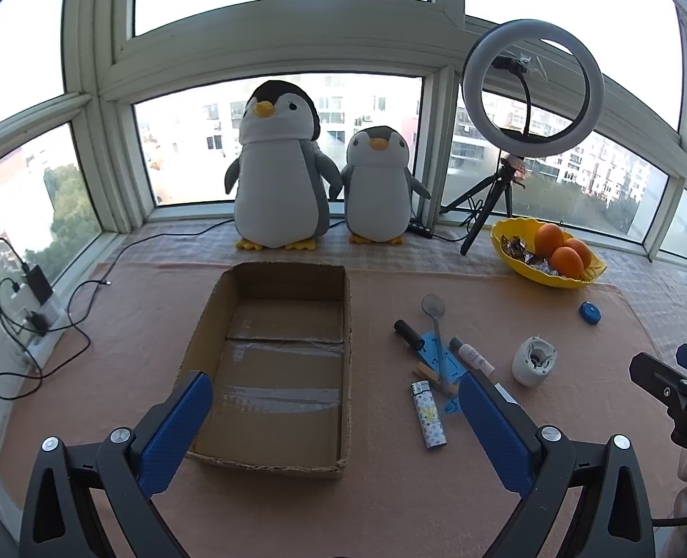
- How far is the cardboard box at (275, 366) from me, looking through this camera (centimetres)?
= 33.5
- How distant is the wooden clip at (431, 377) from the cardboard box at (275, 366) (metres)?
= 0.184
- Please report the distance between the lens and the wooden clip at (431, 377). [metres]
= 0.319
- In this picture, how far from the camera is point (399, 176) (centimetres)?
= 47.6
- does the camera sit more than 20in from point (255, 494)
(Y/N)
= N
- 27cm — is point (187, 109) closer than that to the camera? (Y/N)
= N
